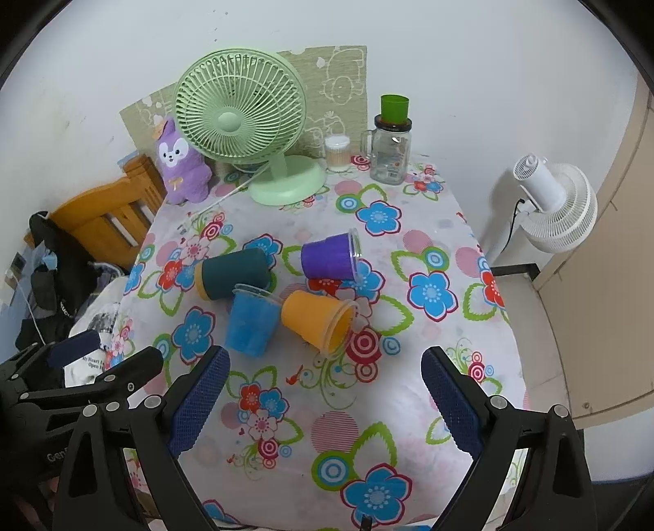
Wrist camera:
Question: Find the depth of the point at 285,326.
Answer: 0.353 m

Question: Find the depth of the point at 481,197.
Answer: 0.702 m

Question: Find the depth of the point at 454,92.
Answer: 0.421 m

Question: Find the depth of the point at 310,94.
Answer: 0.446 m

